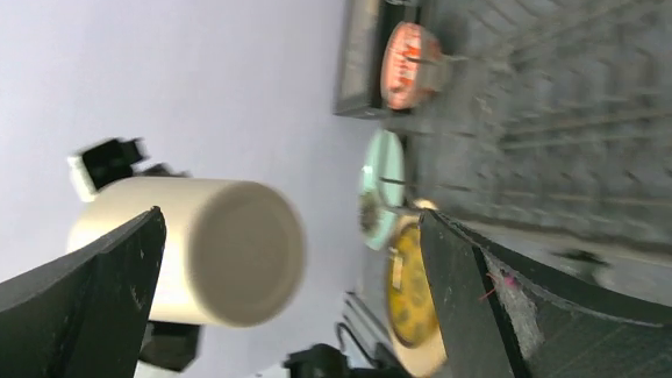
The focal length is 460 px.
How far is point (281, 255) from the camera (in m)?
0.198
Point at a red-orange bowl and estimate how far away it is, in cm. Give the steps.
Pixel: (410, 65)
Edge pixels: (415, 23), (415, 106)
Size in pixels = 106 - 23 = 83 px
True size ≈ 10.4 cm
Distance = focal length · true size / size in pixels = 460 · 10.4 / 83 = 57.6 cm
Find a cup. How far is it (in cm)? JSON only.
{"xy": [220, 248], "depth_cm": 18.2}
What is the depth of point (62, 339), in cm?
8.4
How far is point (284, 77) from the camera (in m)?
0.903
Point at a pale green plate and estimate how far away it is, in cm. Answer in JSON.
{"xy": [380, 187], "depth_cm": 78.9}
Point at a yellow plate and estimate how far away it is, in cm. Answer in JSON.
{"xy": [410, 300], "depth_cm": 57.8}
